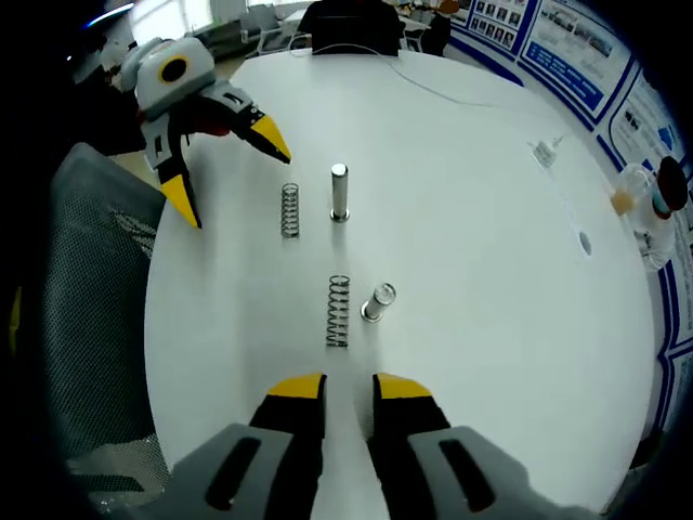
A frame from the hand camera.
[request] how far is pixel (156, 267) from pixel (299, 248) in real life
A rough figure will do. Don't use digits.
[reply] Sixteen centimetres.
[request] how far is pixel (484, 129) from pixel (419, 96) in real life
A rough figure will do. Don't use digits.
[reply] Twelve centimetres.
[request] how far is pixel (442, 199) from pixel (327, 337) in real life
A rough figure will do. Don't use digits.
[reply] Seventeen centimetres.
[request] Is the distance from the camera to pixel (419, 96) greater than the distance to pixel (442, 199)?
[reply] Yep.
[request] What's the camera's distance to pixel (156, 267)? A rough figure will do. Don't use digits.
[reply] Eighteen centimetres.
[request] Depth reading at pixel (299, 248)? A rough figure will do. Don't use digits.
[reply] Nineteen centimetres.
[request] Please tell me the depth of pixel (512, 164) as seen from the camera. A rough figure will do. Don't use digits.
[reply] Twenty-five centimetres.
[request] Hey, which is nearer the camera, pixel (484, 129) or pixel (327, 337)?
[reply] Pixel (327, 337).
